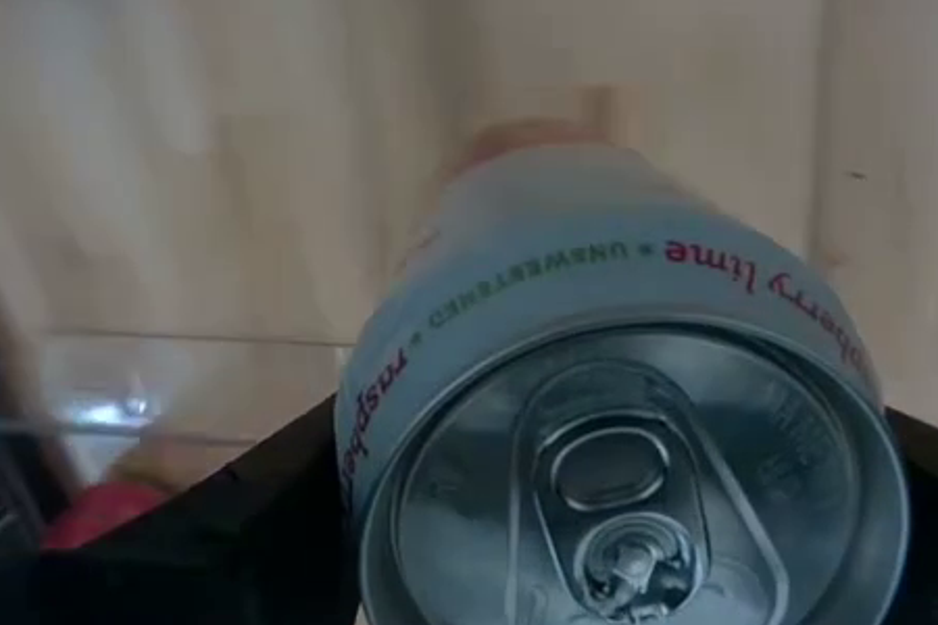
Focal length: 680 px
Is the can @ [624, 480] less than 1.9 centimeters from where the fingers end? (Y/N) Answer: N
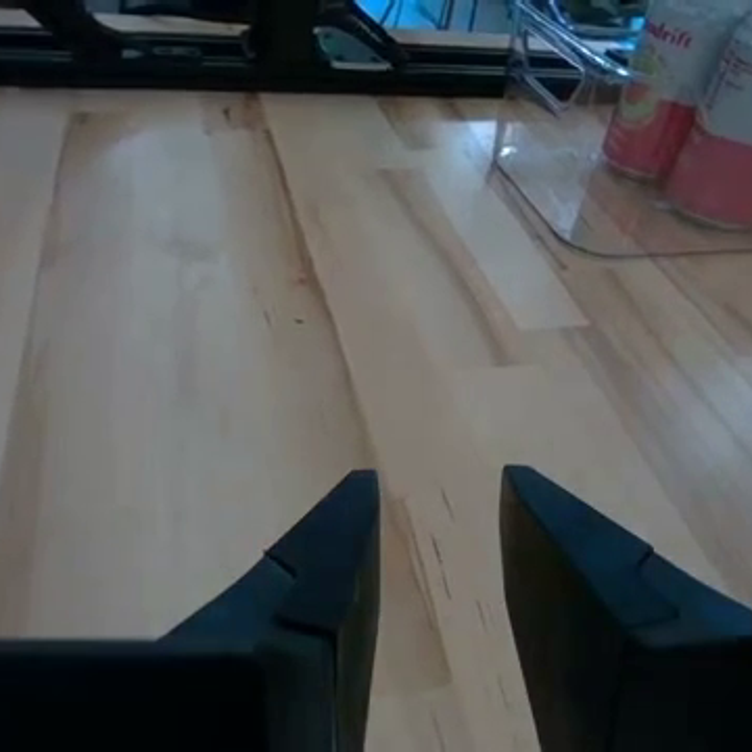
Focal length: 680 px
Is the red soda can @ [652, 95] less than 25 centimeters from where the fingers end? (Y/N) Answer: N
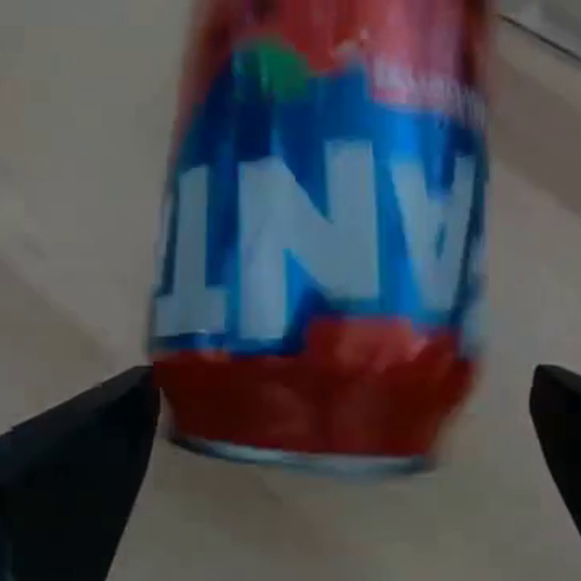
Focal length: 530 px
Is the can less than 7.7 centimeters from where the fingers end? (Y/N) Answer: Y
